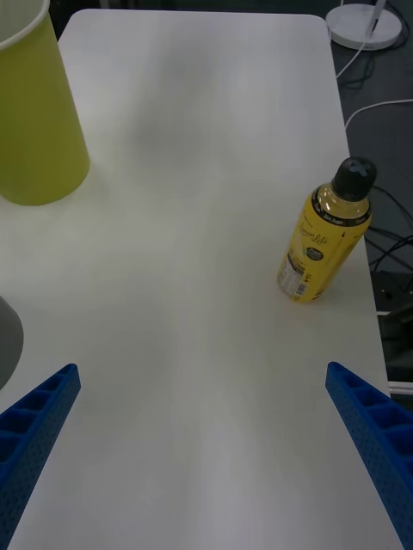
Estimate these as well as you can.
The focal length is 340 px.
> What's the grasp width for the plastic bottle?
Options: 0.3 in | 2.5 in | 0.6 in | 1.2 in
2.5 in
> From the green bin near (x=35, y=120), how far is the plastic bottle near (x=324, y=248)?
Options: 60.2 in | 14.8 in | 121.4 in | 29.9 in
14.8 in
